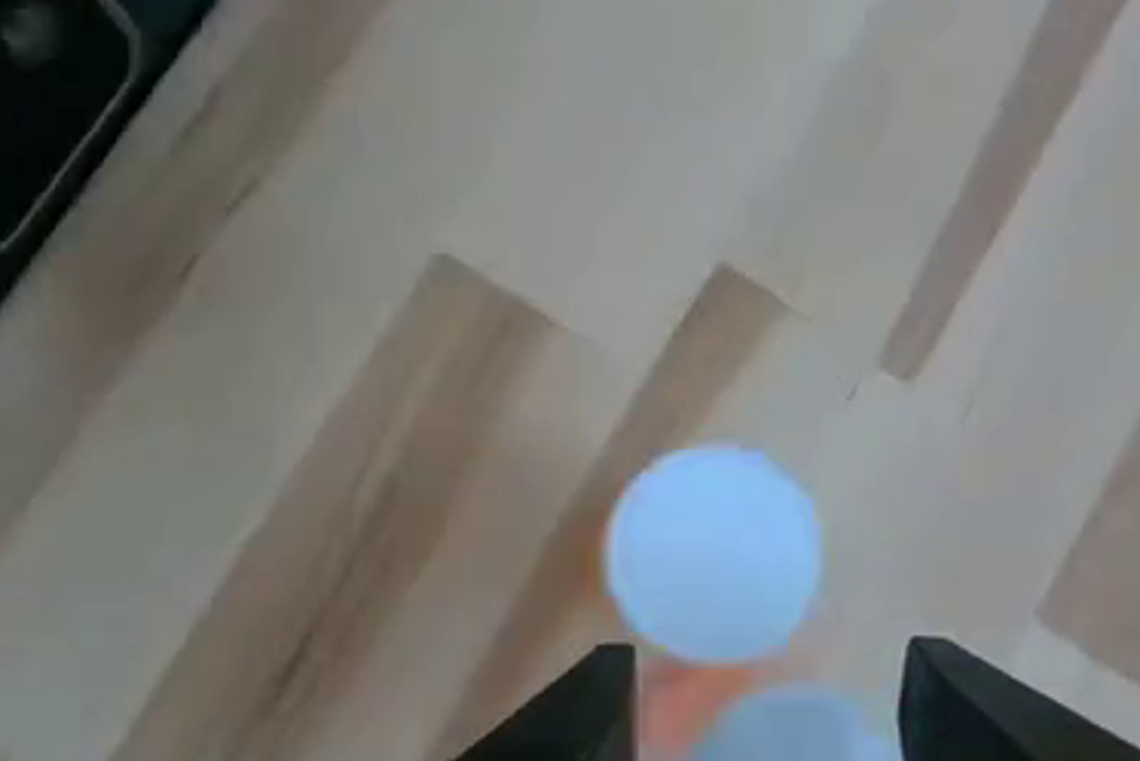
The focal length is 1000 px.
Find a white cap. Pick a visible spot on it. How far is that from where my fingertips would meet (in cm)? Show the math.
Where the fingertips would meet: at (776, 685), depth ≈ 10.9 cm
White cap: at (710, 536), depth ≈ 11.7 cm
Ahead = object depth - fingertip depth = 11.7 - 10.9 = 0.8 cm
Right of the fingertips ≈ -0.7 cm
Down from the fingertips ≈ -1.6 cm
Distance = √(ahead² + right² + down²) = √(0.8² + (-0.7)² + (-1.6)²) = 1.9 cm
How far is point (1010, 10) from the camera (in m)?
0.195
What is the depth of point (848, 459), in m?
0.185
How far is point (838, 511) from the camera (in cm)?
18.4
